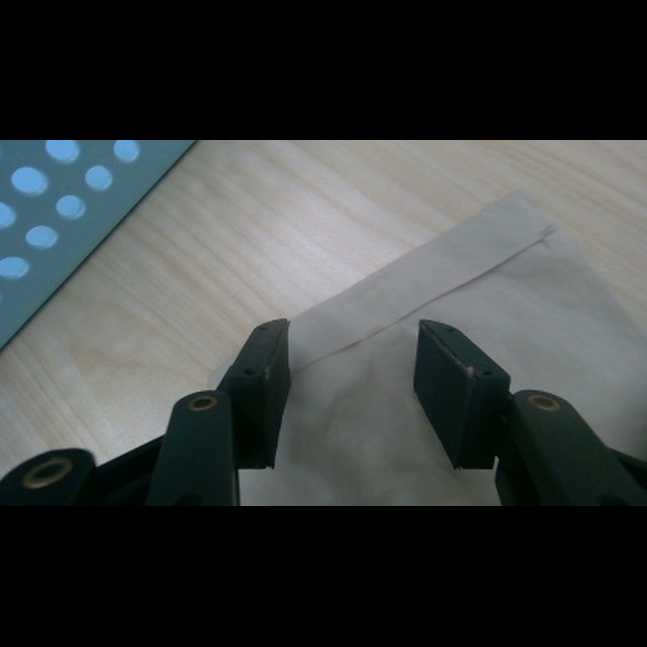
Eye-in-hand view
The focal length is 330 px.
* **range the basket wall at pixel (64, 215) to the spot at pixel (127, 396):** 7.2 centimetres.
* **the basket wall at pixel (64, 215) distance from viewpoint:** 12.2 centimetres.
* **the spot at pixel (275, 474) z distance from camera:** 11.5 centimetres.
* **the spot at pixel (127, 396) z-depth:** 12.8 centimetres.
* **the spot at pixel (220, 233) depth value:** 13.8 centimetres.
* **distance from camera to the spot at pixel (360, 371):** 11.9 centimetres.
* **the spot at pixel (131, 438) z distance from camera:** 12.4 centimetres.
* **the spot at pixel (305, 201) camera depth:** 13.6 centimetres.
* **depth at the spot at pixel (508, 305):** 11.7 centimetres.
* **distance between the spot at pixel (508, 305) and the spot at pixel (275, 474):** 10.2 centimetres.
